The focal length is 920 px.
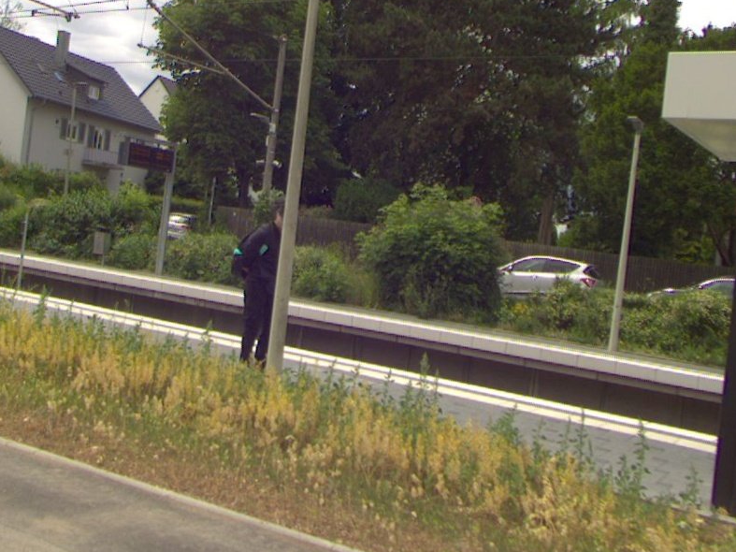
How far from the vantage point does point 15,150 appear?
4907 centimetres

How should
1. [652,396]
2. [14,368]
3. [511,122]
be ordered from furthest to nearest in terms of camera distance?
[511,122] → [652,396] → [14,368]

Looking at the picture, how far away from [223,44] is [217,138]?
3592 millimetres

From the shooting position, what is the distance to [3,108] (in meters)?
49.4

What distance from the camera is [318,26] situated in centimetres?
792

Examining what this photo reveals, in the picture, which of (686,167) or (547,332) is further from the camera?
(686,167)

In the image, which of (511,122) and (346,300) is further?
(511,122)

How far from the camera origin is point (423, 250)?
20.6 m

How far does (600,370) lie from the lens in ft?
50.9

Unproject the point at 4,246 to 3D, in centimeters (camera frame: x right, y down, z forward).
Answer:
(-1101, -85, 2675)

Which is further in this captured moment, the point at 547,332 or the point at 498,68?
the point at 498,68

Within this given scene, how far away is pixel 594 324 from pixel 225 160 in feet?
67.1

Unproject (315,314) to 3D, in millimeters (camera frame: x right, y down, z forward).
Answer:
(-1065, 728, 18053)

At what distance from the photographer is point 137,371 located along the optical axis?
268 inches

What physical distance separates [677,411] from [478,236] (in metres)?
6.30

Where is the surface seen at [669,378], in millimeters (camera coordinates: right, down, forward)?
(4536, 1497, 15039)

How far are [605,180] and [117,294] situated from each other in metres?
14.0

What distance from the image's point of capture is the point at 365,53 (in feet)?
117

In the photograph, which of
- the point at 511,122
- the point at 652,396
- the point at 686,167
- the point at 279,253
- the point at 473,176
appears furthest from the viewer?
the point at 473,176

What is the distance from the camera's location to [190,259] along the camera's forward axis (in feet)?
77.2

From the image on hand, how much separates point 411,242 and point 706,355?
624cm

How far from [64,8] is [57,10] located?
3365 millimetres

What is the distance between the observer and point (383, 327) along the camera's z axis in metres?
17.4
